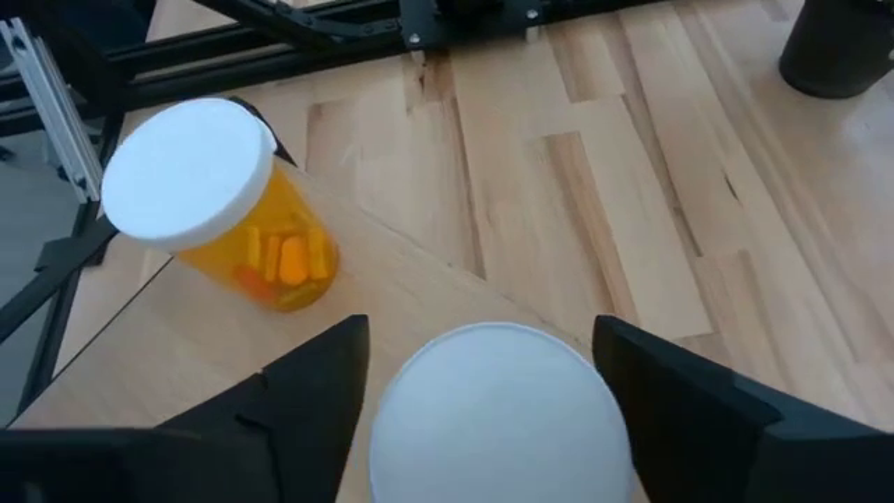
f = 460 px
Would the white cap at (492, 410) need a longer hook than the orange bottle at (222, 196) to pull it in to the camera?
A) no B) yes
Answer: A
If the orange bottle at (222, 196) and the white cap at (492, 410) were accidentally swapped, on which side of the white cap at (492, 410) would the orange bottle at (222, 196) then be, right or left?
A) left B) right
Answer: B
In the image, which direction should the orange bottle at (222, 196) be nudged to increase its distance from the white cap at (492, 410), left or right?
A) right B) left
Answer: B
